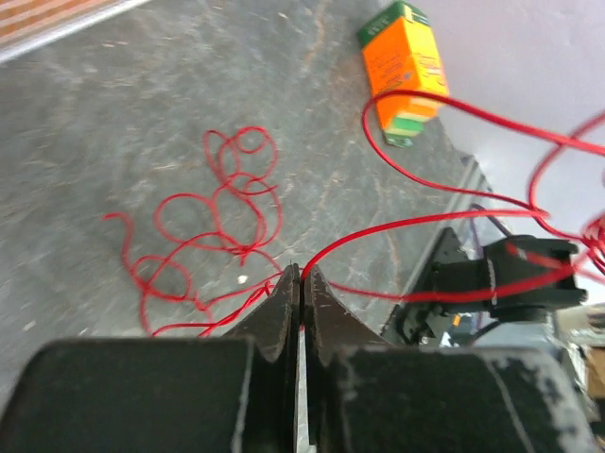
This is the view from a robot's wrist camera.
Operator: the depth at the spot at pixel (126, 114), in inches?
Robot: Around 10.1 inches.
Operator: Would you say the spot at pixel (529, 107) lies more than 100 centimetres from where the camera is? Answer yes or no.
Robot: No.
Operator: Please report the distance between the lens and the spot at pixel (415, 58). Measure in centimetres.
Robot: Around 43.2 centimetres.
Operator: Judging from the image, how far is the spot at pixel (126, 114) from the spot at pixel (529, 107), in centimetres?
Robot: Around 57.7 centimetres.
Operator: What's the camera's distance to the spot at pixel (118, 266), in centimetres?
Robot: Around 23.2 centimetres.
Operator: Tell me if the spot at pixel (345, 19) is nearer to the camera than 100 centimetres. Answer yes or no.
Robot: Yes.
